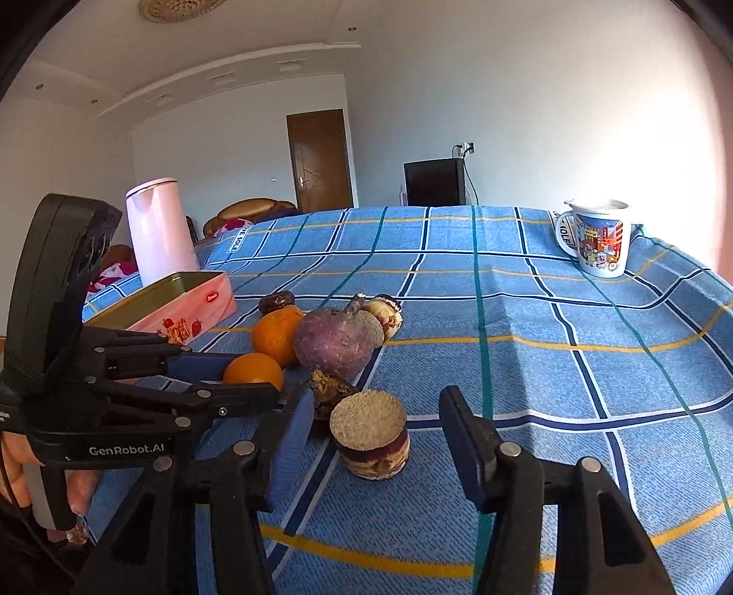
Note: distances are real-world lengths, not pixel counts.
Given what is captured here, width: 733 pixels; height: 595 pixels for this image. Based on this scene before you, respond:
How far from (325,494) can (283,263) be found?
1.330ft

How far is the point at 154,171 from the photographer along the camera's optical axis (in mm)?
3276

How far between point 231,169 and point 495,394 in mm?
4577

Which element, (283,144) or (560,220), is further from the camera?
(283,144)

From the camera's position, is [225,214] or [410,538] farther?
[225,214]

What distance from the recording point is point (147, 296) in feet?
1.07

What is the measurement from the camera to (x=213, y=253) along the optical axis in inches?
22.96

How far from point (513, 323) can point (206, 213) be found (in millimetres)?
4591

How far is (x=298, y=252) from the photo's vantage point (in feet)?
1.61

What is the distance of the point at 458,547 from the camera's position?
7.5 cm

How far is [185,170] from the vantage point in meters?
3.46

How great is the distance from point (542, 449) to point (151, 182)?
647 mm

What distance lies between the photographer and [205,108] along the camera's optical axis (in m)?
3.21

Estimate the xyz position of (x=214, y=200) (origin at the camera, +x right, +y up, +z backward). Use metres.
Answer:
(-2.288, 1.488, -3.768)

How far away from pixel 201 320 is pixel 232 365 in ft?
0.47

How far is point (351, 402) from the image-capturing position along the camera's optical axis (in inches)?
4.86

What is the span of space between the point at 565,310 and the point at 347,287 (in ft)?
0.77

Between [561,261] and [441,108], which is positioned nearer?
[561,261]

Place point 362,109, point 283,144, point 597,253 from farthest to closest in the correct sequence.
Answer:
point 283,144
point 362,109
point 597,253

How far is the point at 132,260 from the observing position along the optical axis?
253.3cm

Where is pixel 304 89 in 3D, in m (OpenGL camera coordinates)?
(-0.981, 3.257, -3.587)

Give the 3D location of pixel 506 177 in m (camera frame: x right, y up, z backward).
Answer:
(0.740, 0.660, -1.335)

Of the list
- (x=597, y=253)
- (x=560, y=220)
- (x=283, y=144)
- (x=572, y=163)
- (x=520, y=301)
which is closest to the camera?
(x=520, y=301)
